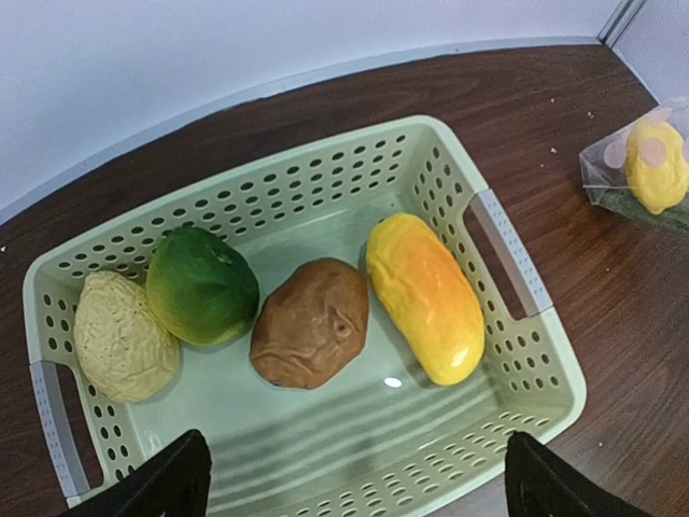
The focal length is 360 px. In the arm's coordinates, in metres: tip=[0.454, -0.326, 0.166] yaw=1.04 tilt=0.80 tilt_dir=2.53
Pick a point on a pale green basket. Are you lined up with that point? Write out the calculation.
Pale green basket: pixel (377, 444)
Going straight down, the gripper lands at: (339, 426)
Error right in the image ≈ 0.026 m
Error up in the image ≈ -0.013 m
Image right, in the arm's axes = (cos(yaw), sin(yaw)) = (cos(1.04), sin(1.04)) = (0.506, 0.862)
Image up, in the arm's axes = (-sin(yaw), cos(yaw)) = (-0.862, 0.506)
Move = error right × image right + error up × image up = 0.026 × (0.506, 0.862) + (-0.013) × (-0.862, 0.506) = (0.024, 0.016) m
New position = tip + move = (0.454, -0.326) + (0.024, 0.016) = (0.478, -0.310) m
Length of the move = √(0.024² + 0.016²) = 0.029 m
Lined up (within 0.02 m)? 0.029 ≥ 0.02, so no
